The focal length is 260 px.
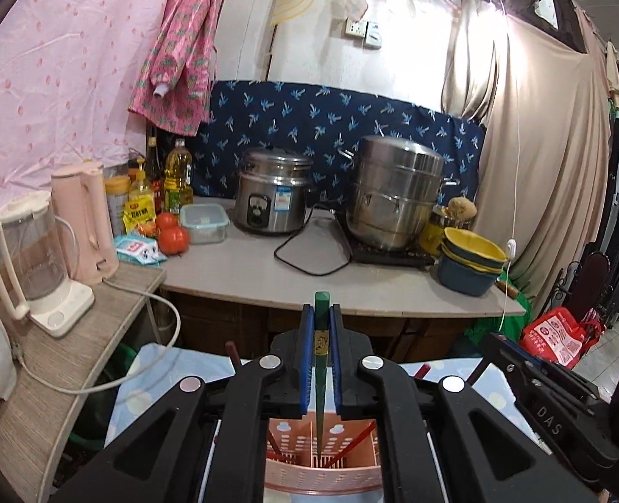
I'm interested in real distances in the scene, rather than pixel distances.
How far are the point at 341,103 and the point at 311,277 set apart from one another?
0.67 m

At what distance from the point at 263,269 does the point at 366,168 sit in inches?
15.50

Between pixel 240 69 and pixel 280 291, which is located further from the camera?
pixel 240 69

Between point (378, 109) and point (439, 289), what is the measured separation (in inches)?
27.63

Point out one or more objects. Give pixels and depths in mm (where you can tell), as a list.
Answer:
- steel steamer pot [395,189]: 665 mm
- pink slotted utensil basket [321,475]
- rice cooker [274,192]: 746 mm
- blender jug [32,257]
- green chopstick [321,375]
- counter [257,274]: 628 mm

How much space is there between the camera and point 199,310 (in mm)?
682

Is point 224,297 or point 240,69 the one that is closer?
point 224,297

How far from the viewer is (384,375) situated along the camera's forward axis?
68 mm

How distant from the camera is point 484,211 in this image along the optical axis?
89.8 cm

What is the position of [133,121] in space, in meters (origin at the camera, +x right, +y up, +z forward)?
(-0.644, 0.462, 0.698)

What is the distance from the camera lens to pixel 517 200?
84.5 centimetres

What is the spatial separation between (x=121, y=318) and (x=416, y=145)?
0.80 metres

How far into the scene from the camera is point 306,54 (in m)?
0.87

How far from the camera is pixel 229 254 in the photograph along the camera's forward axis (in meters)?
0.69

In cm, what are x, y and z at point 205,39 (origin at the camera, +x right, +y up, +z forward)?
(-38.4, 74.9, 64.4)

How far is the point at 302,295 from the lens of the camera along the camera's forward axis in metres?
0.58

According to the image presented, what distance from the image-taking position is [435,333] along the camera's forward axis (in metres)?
0.78

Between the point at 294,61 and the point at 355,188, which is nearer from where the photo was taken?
the point at 355,188
